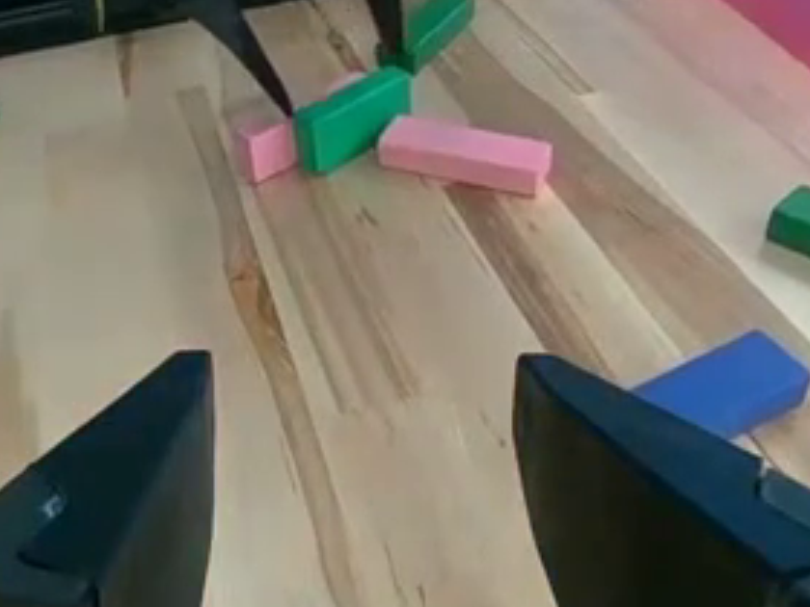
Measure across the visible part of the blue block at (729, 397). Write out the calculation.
Physical size ~ 2.7 cm
Edge pixels: (708, 354), (746, 431)
Apparent size = sqrt((746 - 708)**2 + (431 - 354)**2) = 86 px
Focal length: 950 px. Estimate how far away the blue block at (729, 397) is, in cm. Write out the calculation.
Depth = focal length * physical size / apparent size = 950 * 2.7 / 86 = 29.8 cm
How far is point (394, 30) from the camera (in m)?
0.418
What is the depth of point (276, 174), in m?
0.441
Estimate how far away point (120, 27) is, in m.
0.576
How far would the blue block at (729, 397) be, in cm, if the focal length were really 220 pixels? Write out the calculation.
Depth = focal length * physical size / apparent size = 220 * 2.7 / 86 = 6.9 cm
